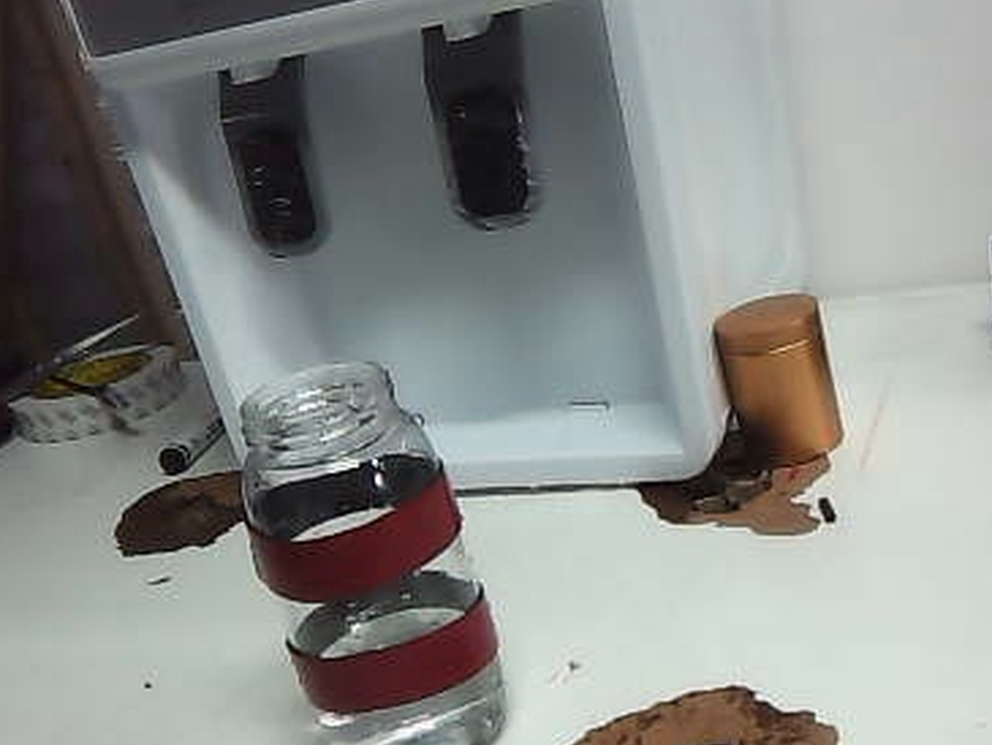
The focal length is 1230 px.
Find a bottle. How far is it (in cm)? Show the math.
Pixel: (349, 501)
Opposite edges: (286, 603), (461, 544)
Size in pixels = √((461 − 286)² + (603 − 544)²) = 185 px
Real size ≈ 5.6 cm
Depth = focal length × real size / size in pixels = 1230 × 5.6 / 185 = 37.2 cm
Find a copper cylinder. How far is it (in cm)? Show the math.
Pixel: (765, 338)
Opposite edges: (762, 301), (795, 463)
Size in pixels = √((795 − 762)² + (463 − 301)²) = 165 px
Real size ≈ 7.4 cm
Depth = focal length × real size / size in pixels = 1230 × 7.4 / 165 = 55.2 cm
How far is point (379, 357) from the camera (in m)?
0.630
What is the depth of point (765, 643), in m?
0.429
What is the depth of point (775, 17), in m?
0.669
